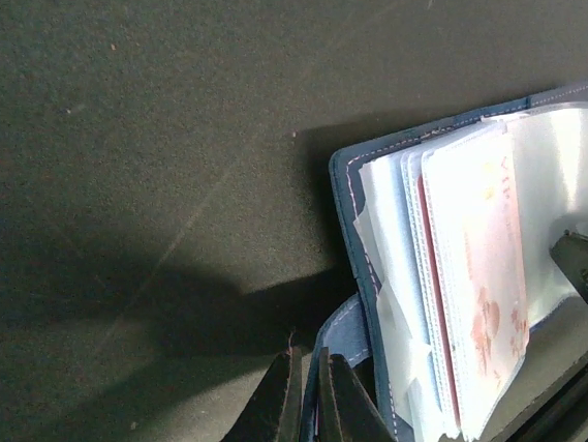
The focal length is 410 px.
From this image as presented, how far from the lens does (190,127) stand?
3.89 inches

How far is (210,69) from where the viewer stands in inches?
3.95

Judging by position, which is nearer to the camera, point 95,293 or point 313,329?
point 95,293

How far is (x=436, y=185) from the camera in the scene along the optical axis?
0.350ft

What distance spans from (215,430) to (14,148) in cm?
8.2

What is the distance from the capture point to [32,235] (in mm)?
84

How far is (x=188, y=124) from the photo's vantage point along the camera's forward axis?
0.323 feet

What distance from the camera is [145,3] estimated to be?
92 millimetres

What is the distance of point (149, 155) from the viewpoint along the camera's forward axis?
0.310 feet

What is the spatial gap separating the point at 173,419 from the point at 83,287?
0.041m

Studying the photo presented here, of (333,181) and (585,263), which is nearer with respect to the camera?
(333,181)

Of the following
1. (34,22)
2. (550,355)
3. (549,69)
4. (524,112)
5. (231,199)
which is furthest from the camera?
(550,355)

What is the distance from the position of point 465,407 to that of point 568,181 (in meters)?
0.100

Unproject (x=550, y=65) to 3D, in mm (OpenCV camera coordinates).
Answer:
(114, -69, 176)

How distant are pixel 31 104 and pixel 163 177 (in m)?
0.029

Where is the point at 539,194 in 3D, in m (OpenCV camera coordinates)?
(0.094, -0.010, 0.152)

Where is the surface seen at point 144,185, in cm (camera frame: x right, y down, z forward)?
(-3.4, -0.8, 9.4)

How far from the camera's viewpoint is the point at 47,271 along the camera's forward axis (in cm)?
8.5

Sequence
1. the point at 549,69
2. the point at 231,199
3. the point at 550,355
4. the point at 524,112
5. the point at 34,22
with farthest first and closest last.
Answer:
1. the point at 550,355
2. the point at 549,69
3. the point at 524,112
4. the point at 231,199
5. the point at 34,22

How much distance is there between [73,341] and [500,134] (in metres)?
0.134

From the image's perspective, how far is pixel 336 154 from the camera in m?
0.111

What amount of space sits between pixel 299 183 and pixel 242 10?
4.6cm
